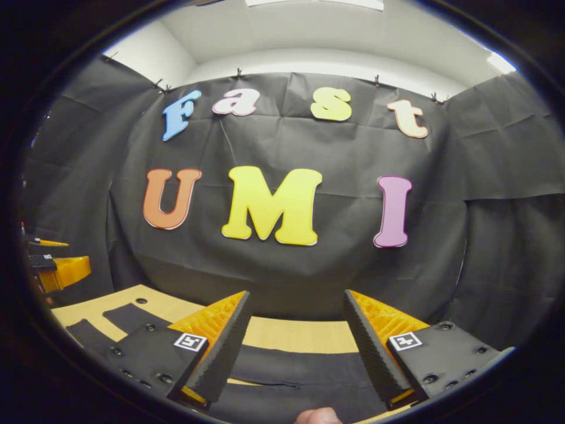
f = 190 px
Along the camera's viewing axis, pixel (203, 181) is 70.5 cm out.
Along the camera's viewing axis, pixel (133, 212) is 69.8 cm out.
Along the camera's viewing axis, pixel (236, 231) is 67.8 cm out.
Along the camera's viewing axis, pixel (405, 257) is 62.6 cm out.
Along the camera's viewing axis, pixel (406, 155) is 67.4 cm out.
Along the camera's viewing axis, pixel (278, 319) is 63.1 cm out.
